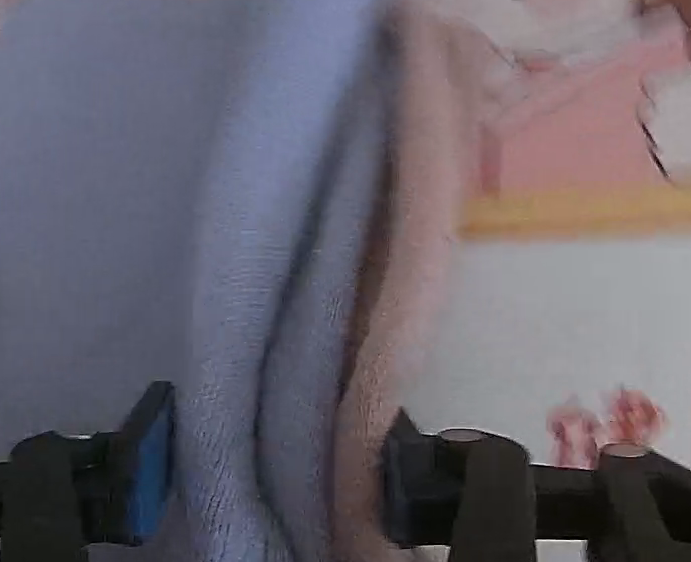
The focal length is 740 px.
farther of the surface at <137, 499> and the surface at <510, 336> = the surface at <510, 336>
viewer distance to the surface at <533, 165> = 23 cm
distant one of the surface at <535, 459>, the surface at <38, 458> = the surface at <535, 459>
camera depth of the surface at <546, 346> = 20 cm
the surface at <638, 256> observed depth = 20 cm
